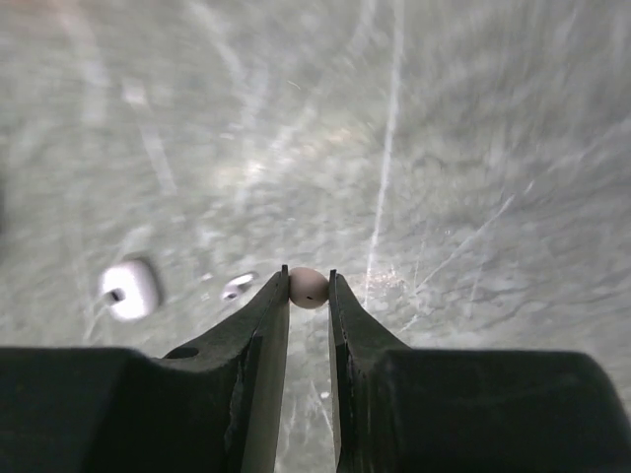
The distance from the camera to the tiny white plastic earbud near (309,288) is 5.7 inches.
In this photo, of the point at (311,188) and the point at (559,86), the more distant one is the point at (311,188).
In camera coordinates, the point at (256,251) has a depth of 12.4 inches.
From the lens, the point at (491,130) is about 9.6 inches away.
The camera is separated from the point at (367,141) by 10.6 inches.
The camera is separated from the point at (568,30) by 8.7 inches.
The distance between the lens and the point at (461,209) is 10.2 inches.
